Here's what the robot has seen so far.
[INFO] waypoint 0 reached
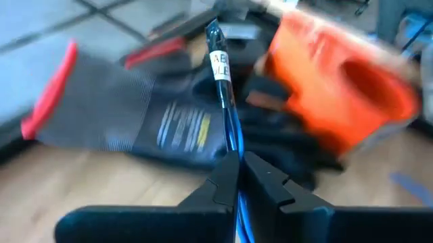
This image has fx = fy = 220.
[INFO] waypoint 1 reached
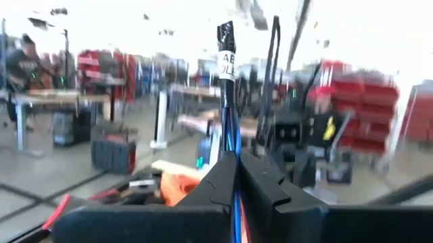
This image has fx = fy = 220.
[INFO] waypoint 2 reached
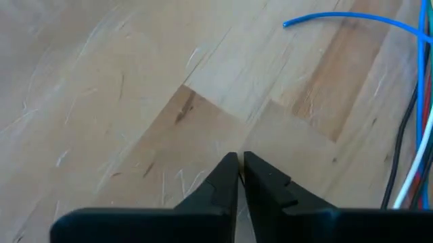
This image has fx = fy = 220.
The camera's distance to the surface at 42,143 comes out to 0.094 metres.
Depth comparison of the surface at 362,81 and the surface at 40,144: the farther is the surface at 362,81.
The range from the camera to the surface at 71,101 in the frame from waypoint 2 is 0.098 metres.
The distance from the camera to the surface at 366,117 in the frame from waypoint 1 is 3.658 metres.
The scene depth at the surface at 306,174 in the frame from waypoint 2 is 0.106 metres.
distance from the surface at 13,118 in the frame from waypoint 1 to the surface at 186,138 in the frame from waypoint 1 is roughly 2.602 metres
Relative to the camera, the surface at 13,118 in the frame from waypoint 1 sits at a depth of 3.093 metres.
